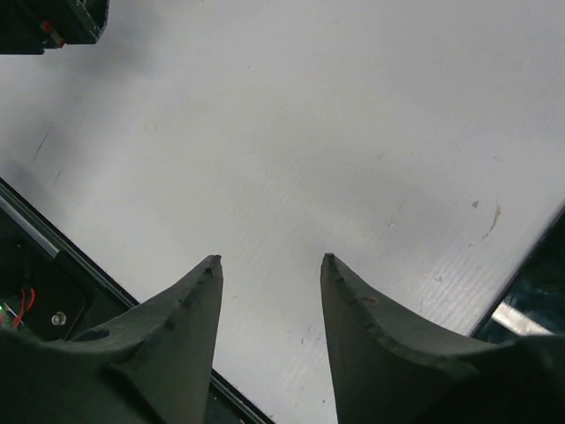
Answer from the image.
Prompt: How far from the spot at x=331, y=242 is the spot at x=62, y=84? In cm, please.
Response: approx. 33.1cm

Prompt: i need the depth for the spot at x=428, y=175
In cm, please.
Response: approx. 29.7cm

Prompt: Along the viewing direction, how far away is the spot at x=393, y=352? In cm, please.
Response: approx. 6.2cm

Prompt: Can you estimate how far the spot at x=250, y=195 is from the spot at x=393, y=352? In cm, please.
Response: approx. 27.9cm

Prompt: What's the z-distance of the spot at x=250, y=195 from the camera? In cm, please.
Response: approx. 33.5cm

